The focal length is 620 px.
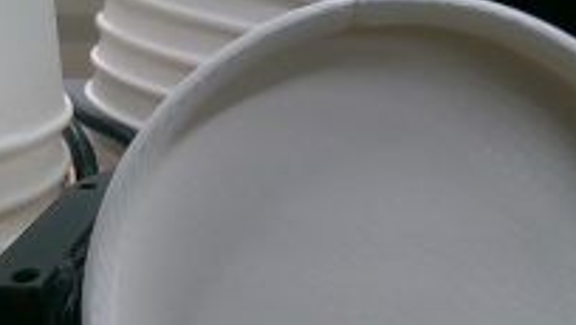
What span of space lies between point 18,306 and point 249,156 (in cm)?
3.2

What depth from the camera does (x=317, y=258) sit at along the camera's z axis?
76mm

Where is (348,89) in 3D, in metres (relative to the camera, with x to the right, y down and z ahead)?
(0.008, -0.009, 0.076)

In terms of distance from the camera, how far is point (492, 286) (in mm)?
76

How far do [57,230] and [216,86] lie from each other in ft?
0.10

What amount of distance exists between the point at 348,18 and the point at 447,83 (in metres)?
0.01

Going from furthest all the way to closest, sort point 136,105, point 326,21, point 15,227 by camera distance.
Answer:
1. point 136,105
2. point 15,227
3. point 326,21

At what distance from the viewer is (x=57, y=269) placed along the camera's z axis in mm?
75

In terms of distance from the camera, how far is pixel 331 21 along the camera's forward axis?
0.07m

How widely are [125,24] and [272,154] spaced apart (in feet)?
0.48

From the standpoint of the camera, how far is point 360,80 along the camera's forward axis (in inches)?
2.99

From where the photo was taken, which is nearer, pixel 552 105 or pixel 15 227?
pixel 552 105

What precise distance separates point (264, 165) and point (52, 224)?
0.03m

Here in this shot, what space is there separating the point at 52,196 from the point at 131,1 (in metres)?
0.07

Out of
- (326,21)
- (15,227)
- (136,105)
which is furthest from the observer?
(136,105)

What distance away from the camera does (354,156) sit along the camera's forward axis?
0.08 meters

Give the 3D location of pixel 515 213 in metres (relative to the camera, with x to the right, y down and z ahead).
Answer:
(0.029, 0.006, 0.076)

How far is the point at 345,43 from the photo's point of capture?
75mm

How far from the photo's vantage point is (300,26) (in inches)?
2.85

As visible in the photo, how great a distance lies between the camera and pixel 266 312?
76 mm

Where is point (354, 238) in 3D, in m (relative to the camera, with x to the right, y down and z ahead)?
(0.008, 0.010, 0.076)

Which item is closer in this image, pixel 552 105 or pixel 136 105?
pixel 552 105

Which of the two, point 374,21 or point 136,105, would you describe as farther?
point 136,105
